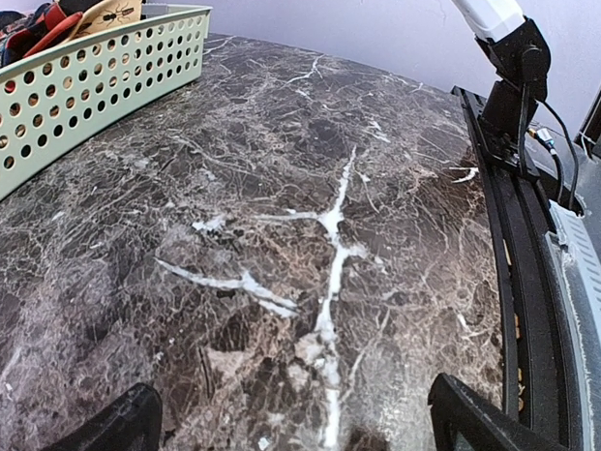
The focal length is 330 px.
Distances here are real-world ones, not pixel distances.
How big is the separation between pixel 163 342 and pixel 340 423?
7.7cm

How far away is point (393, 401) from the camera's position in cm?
11.8

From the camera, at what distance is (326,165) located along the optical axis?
0.785 feet

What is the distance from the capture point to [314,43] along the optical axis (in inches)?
22.62

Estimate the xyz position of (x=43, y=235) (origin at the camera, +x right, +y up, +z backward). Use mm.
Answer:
(-143, -6, -146)

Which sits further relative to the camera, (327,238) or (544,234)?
(544,234)

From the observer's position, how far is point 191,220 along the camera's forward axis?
17.5 centimetres

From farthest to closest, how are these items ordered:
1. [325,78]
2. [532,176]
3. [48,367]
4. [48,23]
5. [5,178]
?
[325,78] > [532,176] > [48,23] > [5,178] > [48,367]

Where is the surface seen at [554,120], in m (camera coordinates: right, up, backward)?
(0.515, 0.211, -0.515)

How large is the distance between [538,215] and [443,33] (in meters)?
0.412

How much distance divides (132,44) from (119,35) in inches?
0.71

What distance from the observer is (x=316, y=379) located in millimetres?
122

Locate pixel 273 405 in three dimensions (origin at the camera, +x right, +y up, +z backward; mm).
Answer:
(-10, -67, -111)

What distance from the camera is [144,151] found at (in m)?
0.218

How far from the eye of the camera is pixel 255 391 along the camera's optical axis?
0.114 metres

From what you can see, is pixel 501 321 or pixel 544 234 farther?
pixel 544 234

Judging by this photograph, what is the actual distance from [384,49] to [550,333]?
548 millimetres

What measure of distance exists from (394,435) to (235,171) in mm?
177

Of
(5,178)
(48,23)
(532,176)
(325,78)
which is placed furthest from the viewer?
(325,78)

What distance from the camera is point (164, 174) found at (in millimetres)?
201

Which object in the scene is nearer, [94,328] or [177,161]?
[94,328]

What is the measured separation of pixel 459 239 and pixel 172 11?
1.181ft

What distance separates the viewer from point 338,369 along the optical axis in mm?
127
